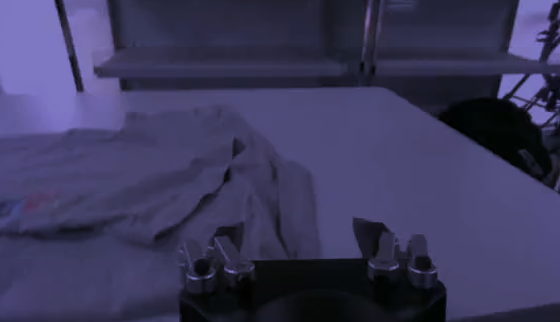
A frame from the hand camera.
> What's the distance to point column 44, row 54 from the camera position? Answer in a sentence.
In this image, the depth of point column 44, row 54 is roughly 1682 mm.
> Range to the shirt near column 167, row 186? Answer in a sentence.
The picture puts the shirt near column 167, row 186 at a depth of 370 mm.
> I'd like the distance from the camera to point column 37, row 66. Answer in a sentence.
Looking through the camera, point column 37, row 66 is about 1707 mm away.
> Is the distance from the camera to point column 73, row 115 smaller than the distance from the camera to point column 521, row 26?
Yes.
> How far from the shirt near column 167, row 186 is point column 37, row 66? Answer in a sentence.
From point column 37, row 66 to the shirt near column 167, row 186 it is 1792 mm.
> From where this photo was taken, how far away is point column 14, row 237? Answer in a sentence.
Point column 14, row 237 lies at roughly 295 mm from the camera.
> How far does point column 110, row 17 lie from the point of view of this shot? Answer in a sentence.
The camera's distance to point column 110, row 17 comes out to 1430 mm.
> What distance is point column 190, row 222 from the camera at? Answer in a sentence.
Point column 190, row 222 lies at roughly 317 mm from the camera.
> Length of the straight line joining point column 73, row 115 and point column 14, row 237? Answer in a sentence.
The 3D distance between point column 73, row 115 and point column 14, row 237 comes to 330 mm.
